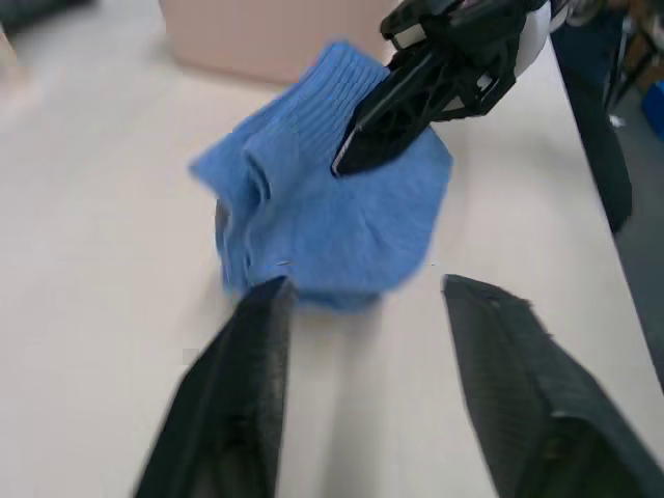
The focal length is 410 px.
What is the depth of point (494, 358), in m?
0.071
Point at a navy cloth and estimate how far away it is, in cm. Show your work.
Location: (349, 238)
Endpoints: (253, 116), (398, 285)
Size in pixels = sqrt((398 - 253)^2 + (285 - 116)^2) = 223 px
Real size: about 8.5 cm
Distance = focal length * real size / size in pixels = 410 * 8.5 / 223 = 15.6 cm
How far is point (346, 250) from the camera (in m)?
0.167
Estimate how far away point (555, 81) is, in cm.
45.8
